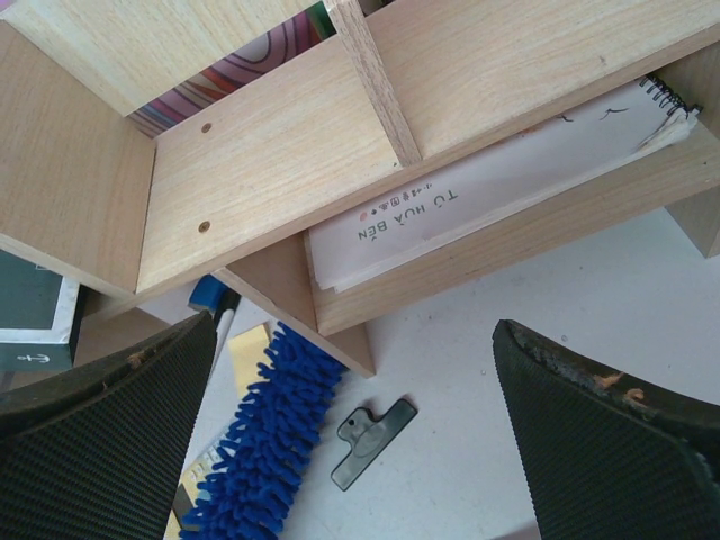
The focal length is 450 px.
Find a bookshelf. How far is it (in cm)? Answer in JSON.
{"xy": [282, 169], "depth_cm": 26.6}
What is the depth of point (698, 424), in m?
0.063
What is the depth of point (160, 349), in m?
0.110
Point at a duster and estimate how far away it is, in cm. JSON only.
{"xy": [264, 451], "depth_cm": 40.2}
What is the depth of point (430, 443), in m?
0.401
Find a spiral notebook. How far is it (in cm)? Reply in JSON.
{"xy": [484, 215], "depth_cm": 32.8}
